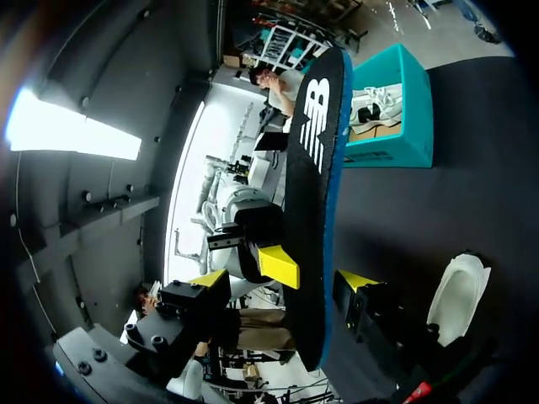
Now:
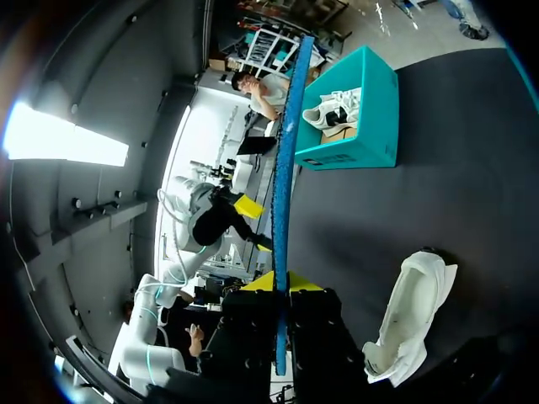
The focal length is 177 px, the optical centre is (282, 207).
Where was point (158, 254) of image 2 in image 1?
[169, 249]
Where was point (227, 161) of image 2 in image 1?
[242, 157]
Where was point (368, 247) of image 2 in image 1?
[403, 249]
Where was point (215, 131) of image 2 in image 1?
[229, 127]
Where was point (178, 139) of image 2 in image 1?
[192, 134]
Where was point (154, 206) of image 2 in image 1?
[166, 201]
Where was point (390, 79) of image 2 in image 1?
[423, 79]
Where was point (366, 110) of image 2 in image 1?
[408, 107]
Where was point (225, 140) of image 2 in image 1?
[240, 137]
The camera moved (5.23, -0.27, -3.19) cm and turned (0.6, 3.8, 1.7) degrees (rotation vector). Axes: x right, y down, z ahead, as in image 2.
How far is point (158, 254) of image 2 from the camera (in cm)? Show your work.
Same point in image 1: (169, 249)
Lens distortion: too large to triangulate
Estimated depth ≈ 396.4 cm
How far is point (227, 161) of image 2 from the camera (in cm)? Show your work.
Same point in image 1: (242, 157)
Lens distortion: small
Corrected for the turn = (242, 157) rotated by (-0.6, -3.8, -1.7) degrees = (228, 160)
Shift in x = 228 - 227 = 1 px, too small to triangulate
Estimated depth ≈ 374.0 cm
